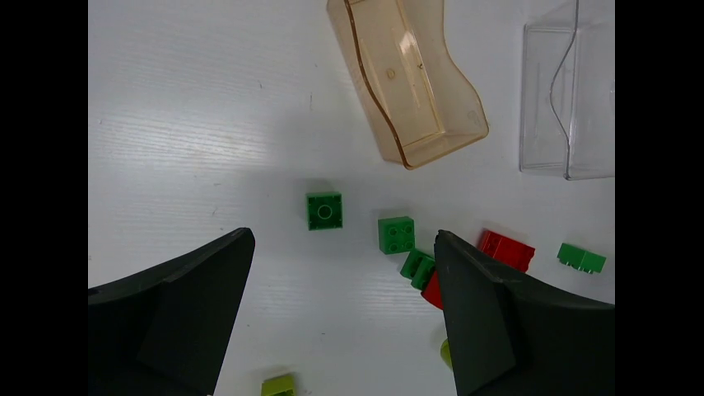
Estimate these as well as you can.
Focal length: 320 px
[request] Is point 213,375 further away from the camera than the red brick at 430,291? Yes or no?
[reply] no
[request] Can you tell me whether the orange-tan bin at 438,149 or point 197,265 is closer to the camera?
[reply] point 197,265
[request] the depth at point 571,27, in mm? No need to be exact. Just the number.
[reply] 342
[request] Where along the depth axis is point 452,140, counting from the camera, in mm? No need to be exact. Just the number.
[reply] 298
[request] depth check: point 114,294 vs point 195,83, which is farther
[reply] point 195,83
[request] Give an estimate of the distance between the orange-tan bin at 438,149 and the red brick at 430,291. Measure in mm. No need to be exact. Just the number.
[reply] 126
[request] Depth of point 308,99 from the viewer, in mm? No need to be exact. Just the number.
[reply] 296
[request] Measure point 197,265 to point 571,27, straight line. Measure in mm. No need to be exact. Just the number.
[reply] 425
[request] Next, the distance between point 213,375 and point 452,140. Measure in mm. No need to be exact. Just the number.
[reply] 261
